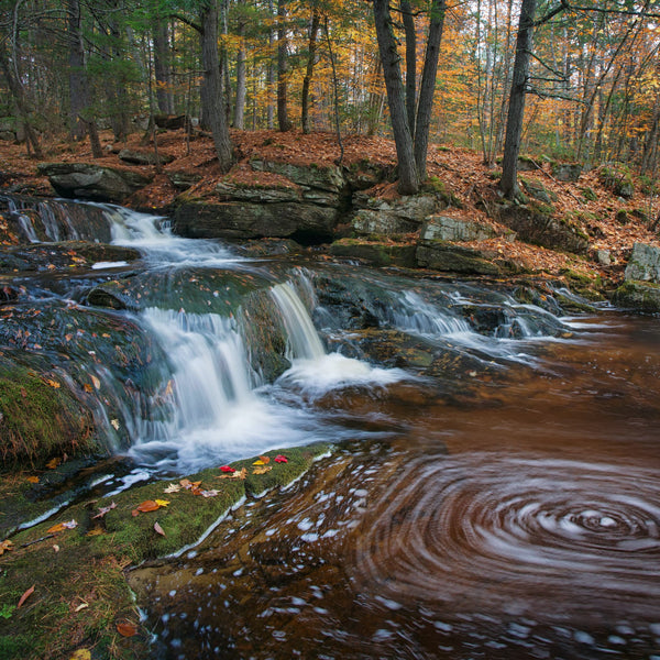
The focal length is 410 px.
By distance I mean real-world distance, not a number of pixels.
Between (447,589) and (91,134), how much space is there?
17.1 m

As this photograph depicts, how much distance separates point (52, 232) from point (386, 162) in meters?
9.71

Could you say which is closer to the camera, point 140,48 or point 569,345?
point 569,345

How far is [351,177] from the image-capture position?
13031 millimetres

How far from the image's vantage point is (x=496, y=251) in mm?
10922

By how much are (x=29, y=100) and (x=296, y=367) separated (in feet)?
66.9

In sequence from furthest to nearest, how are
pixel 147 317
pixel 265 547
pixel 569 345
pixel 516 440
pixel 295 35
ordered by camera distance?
pixel 295 35, pixel 569 345, pixel 147 317, pixel 516 440, pixel 265 547

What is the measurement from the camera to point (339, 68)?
14.6 metres

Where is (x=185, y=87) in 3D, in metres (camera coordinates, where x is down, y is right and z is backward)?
(-9.49, -5.66, -15.95)

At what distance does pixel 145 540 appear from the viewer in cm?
258

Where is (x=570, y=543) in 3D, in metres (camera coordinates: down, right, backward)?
(1.39, 1.56, -2.65)

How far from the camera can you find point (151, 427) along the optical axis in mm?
4469

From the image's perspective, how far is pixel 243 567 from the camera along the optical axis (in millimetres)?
2502

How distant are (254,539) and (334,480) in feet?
3.05

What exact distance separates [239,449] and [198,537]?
1.57 meters

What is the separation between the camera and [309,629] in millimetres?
2084

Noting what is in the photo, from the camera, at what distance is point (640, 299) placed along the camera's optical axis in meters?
10.2

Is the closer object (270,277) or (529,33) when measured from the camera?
(270,277)

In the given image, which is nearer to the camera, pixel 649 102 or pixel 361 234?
pixel 361 234

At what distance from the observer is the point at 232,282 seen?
7094 millimetres

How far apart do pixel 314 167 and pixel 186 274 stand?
704 cm

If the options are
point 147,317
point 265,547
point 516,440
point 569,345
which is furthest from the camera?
point 569,345

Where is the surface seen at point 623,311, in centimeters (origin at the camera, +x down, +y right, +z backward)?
(-46, 738, -1026)
